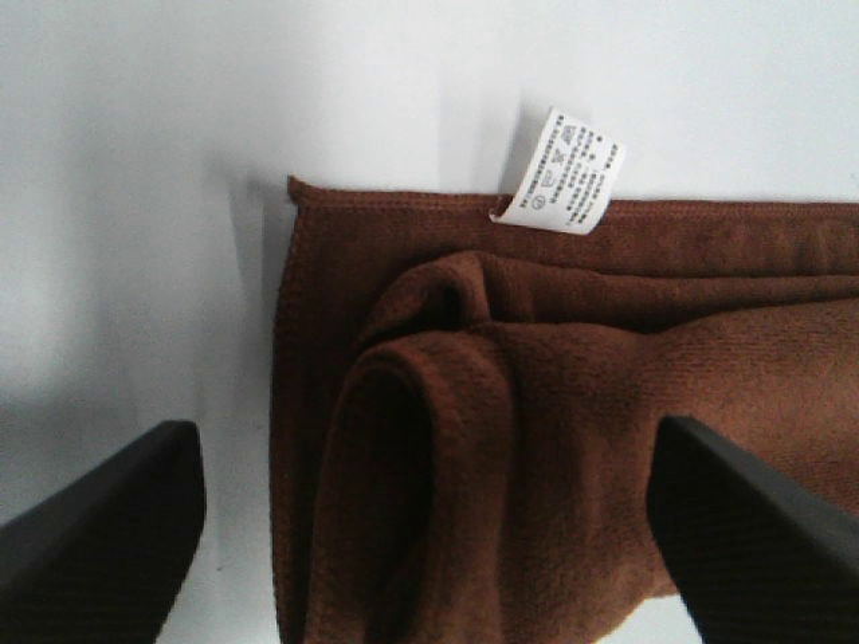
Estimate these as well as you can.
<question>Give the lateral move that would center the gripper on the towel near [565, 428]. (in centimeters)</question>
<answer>2.6 cm right</answer>
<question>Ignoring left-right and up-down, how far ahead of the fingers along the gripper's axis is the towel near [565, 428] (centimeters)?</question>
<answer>0.6 cm</answer>
